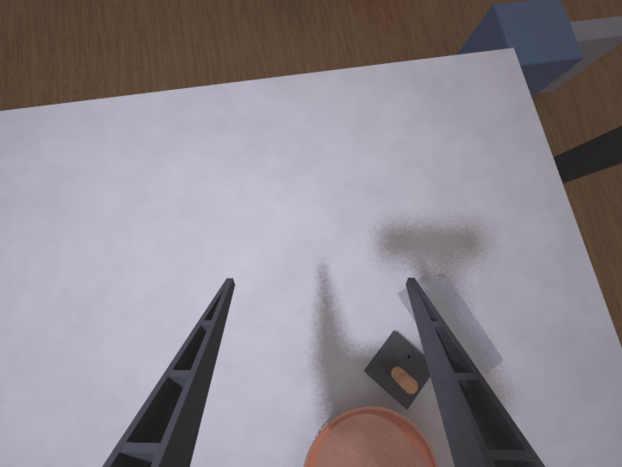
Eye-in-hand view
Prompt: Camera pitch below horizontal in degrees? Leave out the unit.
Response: 80

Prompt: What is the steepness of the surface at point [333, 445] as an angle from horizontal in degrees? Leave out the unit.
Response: 0

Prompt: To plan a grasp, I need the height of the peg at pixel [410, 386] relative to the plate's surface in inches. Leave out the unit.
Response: 1.4

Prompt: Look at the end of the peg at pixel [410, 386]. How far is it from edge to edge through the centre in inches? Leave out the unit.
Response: 0.6

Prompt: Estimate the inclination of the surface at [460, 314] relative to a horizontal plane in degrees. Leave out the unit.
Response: 0

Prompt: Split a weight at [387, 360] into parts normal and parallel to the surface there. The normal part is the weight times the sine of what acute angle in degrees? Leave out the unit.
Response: 90

